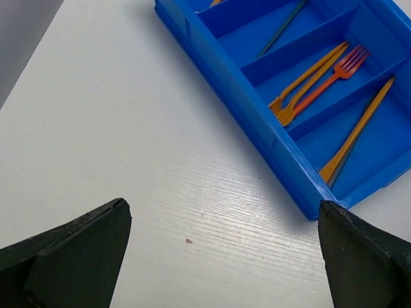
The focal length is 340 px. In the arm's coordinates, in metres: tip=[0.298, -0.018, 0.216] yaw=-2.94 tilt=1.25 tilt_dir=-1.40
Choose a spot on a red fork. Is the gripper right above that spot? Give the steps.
Red fork: pixel (351, 63)
Going straight down, the gripper lands at: (209, 257)
Error right in the image ≈ 0.166 m
Error up in the image ≈ 0.236 m
Image right, in the arm's axes = (cos(yaw), sin(yaw)) = (cos(-2.94), sin(-2.94)) = (-0.980, -0.200)
Image up, in the arm's axes = (-sin(yaw), cos(yaw)) = (0.200, -0.980)
Move = error right × image right + error up × image up = 0.166 × (-0.980, -0.200) + 0.236 × (0.200, -0.980) = (-0.115, -0.264) m
New position = tip + move = (0.298, -0.018) + (-0.115, -0.264) = (0.183, -0.282) m
Length of the move = √((-0.115)² + (-0.264)²) = 0.288 m
Lined up (within 0.02 m)? 0.288 ≥ 0.02, so no
